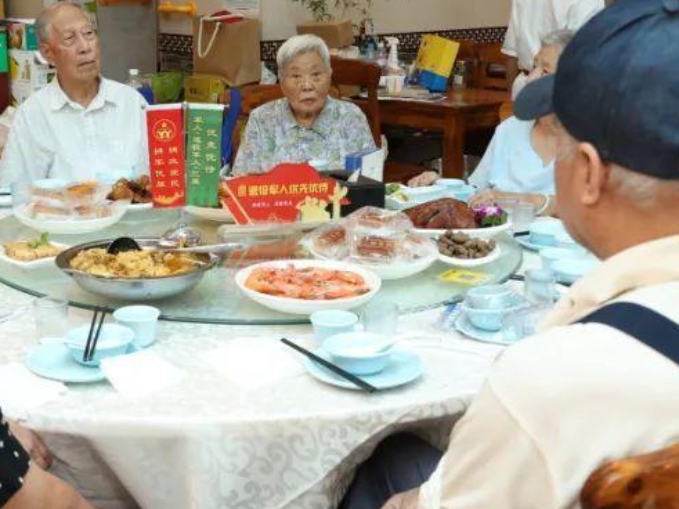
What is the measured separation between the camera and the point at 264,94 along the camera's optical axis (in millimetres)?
4161

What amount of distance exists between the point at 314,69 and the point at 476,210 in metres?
1.16

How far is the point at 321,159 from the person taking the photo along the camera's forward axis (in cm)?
347

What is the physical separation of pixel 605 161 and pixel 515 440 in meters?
0.32

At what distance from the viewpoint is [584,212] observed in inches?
44.5

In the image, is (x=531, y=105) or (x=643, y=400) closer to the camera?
(x=643, y=400)

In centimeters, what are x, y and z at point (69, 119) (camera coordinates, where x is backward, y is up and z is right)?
(-327, 46, -93)

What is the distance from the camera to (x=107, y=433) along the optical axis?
4.60ft

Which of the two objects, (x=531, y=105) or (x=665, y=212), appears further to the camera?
(x=531, y=105)

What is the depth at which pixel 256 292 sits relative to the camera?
181 centimetres

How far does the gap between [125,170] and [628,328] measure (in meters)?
2.34

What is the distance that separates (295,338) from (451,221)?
75 cm

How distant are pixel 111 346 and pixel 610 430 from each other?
89 cm

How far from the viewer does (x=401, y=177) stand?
5072 millimetres

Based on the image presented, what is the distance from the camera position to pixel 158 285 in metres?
1.79

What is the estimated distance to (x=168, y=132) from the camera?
95.1 inches

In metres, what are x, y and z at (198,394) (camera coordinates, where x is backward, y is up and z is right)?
(-1.48, -0.22, -0.22)

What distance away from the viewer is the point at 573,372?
95 cm

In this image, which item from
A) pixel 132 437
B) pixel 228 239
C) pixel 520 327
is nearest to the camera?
pixel 132 437

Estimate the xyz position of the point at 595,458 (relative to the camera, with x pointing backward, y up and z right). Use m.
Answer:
(-0.96, -0.20, 0.24)

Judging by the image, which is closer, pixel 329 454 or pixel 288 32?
pixel 329 454

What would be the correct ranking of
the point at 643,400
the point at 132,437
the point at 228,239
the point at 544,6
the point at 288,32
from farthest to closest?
the point at 288,32 → the point at 544,6 → the point at 228,239 → the point at 132,437 → the point at 643,400

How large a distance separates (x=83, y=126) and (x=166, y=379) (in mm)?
1964
